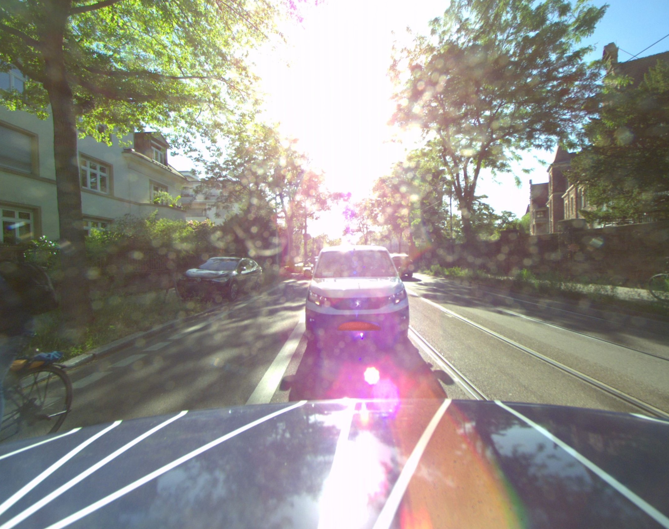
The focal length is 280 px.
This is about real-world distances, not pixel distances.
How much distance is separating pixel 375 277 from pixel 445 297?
5.61 metres

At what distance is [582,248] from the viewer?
1132 centimetres

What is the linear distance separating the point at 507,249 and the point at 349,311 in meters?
16.1

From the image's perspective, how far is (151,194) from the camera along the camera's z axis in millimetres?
20913

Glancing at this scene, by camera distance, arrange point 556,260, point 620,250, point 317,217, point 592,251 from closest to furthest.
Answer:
point 620,250 → point 592,251 → point 556,260 → point 317,217

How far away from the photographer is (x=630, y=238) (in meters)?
9.25

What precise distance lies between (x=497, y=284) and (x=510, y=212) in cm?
7294

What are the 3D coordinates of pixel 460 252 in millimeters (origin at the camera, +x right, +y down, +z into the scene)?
(11069, -1082, 23738)

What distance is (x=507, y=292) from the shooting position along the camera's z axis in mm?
10940

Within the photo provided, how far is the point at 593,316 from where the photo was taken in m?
6.92

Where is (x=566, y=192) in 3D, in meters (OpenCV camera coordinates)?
(45.00, -13.95, 50.98)

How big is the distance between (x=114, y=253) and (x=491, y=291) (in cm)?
1486

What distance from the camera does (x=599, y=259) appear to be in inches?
415

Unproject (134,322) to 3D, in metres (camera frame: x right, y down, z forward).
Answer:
(-4.41, 1.27, 6.63)

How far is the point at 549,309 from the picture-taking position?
7.98m

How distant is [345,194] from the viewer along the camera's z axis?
37019 millimetres

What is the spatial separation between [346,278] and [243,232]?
2288cm

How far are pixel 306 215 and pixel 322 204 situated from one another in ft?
11.3

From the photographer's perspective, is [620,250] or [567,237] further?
[567,237]

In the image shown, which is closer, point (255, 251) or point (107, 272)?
point (107, 272)

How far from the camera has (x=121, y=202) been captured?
1794cm

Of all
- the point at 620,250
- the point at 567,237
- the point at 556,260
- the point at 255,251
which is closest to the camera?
the point at 620,250

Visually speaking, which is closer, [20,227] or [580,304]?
[580,304]
